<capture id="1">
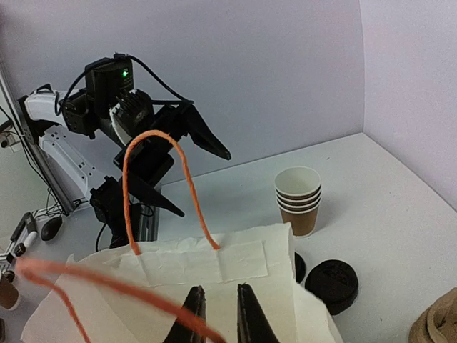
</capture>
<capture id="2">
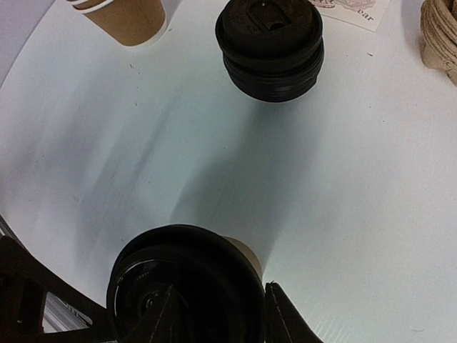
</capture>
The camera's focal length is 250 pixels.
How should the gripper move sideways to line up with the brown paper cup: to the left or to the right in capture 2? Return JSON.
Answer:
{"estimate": "left"}
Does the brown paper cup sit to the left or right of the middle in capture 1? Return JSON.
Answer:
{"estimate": "right"}
